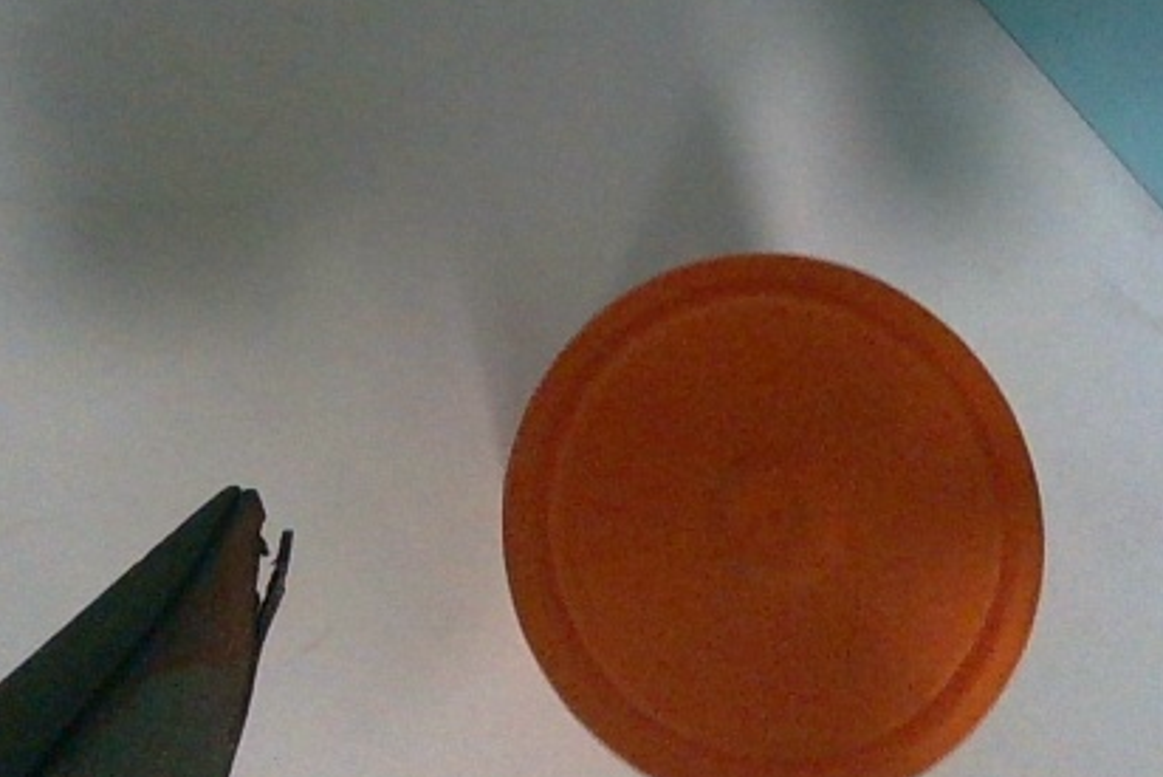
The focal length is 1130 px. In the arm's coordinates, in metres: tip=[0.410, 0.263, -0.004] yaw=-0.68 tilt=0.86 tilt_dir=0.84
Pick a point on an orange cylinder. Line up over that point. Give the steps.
Orange cylinder: pixel (774, 532)
Spot straight below the gripper: (671, 497)
Error right in the image ≈ 0.007 m
Error up in the image ≈ -0.004 m
Image right, in the arm's axes = (cos(yaw), sin(yaw)) = (cos(-0.68), sin(-0.68)) = (0.778, -0.629)
Image up, in the arm's axes = (-sin(yaw), cos(yaw)) = (0.629, 0.778)
Move = error right × image right + error up × image up = 0.007 × (0.778, -0.629) + (-0.004) × (0.629, 0.778) = (0.003, -0.008) m
Target = tip + move = (0.410, 0.263) + (0.003, -0.008) = (0.413, 0.255) m
Distance to move = √(0.003² + (-0.008)²) = 0.009 m
Lined up already (within 0.02 m)? 0.009 < 0.02, so yes
